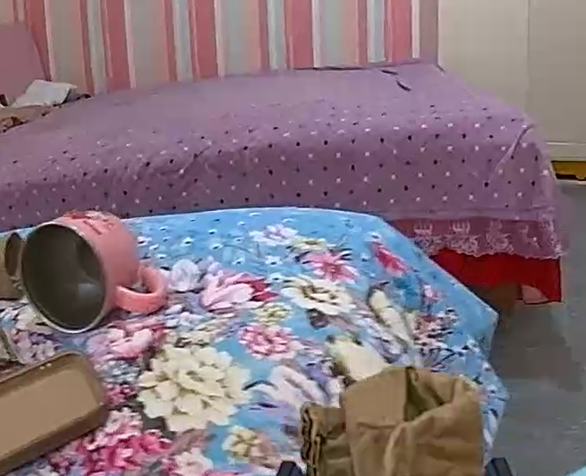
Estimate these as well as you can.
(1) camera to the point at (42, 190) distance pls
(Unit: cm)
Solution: That's 108.0 cm.
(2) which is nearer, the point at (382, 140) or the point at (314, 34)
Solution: I'd say the point at (382, 140).
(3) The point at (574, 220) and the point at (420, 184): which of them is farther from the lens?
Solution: The point at (574, 220) is farther.
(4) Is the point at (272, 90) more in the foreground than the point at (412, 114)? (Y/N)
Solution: N
